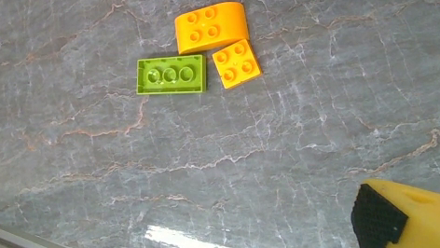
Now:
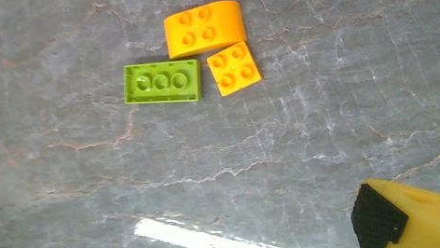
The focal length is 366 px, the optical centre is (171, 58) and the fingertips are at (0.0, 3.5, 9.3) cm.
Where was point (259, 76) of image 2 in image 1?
[259, 70]
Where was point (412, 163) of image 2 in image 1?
[396, 153]
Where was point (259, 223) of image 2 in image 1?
[255, 206]
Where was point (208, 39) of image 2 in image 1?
[213, 36]
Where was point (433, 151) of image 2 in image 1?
[415, 142]
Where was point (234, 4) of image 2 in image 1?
[238, 5]
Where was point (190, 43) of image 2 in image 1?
[197, 39]
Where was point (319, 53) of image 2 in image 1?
[314, 51]
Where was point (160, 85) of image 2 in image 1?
[169, 78]
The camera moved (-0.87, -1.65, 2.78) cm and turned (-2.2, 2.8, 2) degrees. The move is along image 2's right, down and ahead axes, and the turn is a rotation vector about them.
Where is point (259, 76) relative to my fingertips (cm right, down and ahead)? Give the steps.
In image 1: (259, 70)
Lens distortion: small
Corrected for the turn = (259, 70) rotated by (2.2, -2.8, -2) degrees = (240, 53)
Shift in y = 53 − 76 = -23 px
Pixels from centre = 53 − 58 = -5 px
Depth = (focal length × move down − pixels from centre × move ahead) ÷ shift = (366 × (-1.65) − (-5) × 2.78) ÷ (-23) = (-603.9 − (-13.9)) ÷ (-23) = -590 ÷ (-23) = 25.7 cm
Right of the camera = (x − centre x) × depth ÷ focal length = (259 − 171) × 25.7 ÷ 366 = 6.2 cm
Down from the camera = (y − centre y) × depth ÷ focal length = (76 − 58) × 25.7 ÷ 366 = 1.3 cm
Offset = (right, down, depth) − fingertips = (6.2, 1.3, 25.7) − (0.0, 3.5, 9.3) = (6.2, -2.2, 16.4) cm
If I closed now, would that point be between the fingertips? no
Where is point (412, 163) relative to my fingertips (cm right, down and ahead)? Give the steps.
In image 1: (396, 153)
Lens distortion: small
Corrected for the turn = (396, 153) rotated by (2.2, -2.8, -2) degrees = (373, 128)
Shift in x = 373 − 412 = -39 px
Pixels from centre = 373 − 171 = 202 px
Depth = (focal length × move right − pixels from centre × move ahead) ÷ shift = (366 × (-0.87) − 202 × 2.78) ÷ (-39) = (-318.42 − 561.56) ÷ (-39) = -879.98 ÷ (-39) = 22.6 cm
Right of the camera ≈ 15.1 cm
Down from the camera ≈ 6.6 cm
Offset = (right, down, depth) − fingertips = (15.1, 6.6, 22.6) − (0.0, 3.5, 9.3) = (15.1, 3.1, 13.3) cm
If I closed now, would that point be between the fingertips? no
